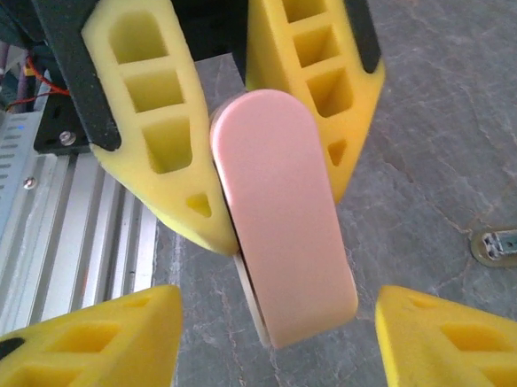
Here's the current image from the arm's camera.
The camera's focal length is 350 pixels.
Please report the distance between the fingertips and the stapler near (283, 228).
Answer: 3.0 cm
